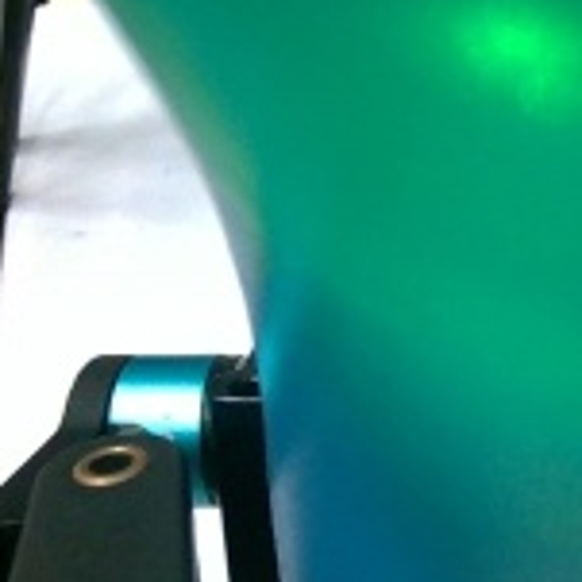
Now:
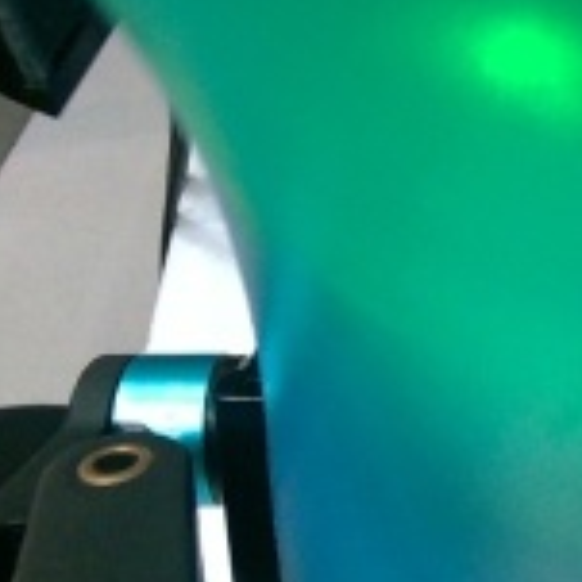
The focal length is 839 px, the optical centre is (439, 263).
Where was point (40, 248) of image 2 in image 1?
out of view
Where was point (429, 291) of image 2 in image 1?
moved
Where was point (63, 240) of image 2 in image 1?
out of view
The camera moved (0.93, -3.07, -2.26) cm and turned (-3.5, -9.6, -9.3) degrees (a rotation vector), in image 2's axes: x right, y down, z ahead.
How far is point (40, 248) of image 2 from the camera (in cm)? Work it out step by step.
In image 1: out of view, so can't triangulate
Estimated depth ≈ 146.0 cm
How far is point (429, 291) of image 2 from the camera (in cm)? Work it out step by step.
In image 1: it moved, so can't triangulate
Estimated depth ≈ 5.4 cm
